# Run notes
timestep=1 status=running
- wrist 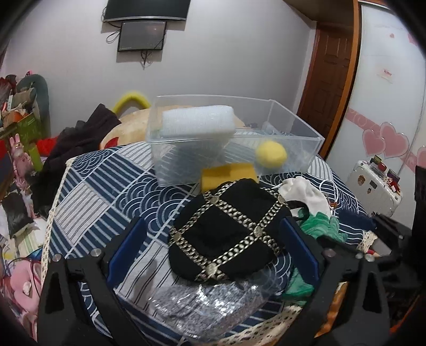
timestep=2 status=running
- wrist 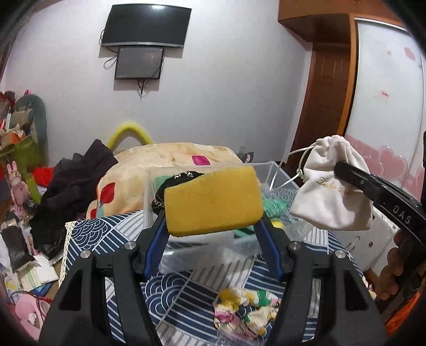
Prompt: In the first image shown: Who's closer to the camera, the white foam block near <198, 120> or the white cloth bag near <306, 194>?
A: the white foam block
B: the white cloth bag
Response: A

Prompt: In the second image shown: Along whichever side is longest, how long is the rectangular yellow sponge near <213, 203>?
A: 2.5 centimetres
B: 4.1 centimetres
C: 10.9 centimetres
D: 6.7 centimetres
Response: D

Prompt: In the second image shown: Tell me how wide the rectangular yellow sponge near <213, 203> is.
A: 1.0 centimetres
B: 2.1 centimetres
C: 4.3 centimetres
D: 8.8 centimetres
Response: C

